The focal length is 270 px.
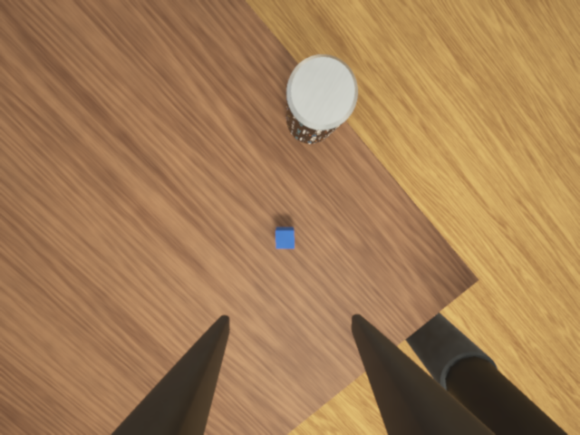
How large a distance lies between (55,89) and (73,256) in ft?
0.745

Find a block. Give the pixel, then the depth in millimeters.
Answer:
[285, 238], 363 millimeters

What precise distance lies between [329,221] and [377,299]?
14.2 centimetres

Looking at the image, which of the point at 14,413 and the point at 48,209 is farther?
the point at 14,413

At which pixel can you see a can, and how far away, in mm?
[319, 97], 244 mm

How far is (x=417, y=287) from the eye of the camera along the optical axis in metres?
0.404

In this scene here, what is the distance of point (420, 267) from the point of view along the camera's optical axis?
399mm

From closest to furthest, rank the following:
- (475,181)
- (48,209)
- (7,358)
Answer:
(48,209)
(7,358)
(475,181)

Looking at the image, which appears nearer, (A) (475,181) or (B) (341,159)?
(B) (341,159)

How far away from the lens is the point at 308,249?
39.2 centimetres

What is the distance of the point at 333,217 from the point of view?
0.385 m

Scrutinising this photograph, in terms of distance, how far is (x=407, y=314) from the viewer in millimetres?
411

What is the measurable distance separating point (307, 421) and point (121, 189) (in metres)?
1.402

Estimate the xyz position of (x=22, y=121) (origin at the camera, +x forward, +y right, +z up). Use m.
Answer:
(0.357, -0.358, 0.128)

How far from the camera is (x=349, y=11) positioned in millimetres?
1008

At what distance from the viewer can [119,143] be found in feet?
1.194

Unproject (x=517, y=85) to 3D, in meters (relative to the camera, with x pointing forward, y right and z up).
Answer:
(1.060, 0.899, 0.522)

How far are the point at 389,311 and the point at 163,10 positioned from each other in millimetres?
517

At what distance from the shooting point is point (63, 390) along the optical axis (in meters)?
0.420
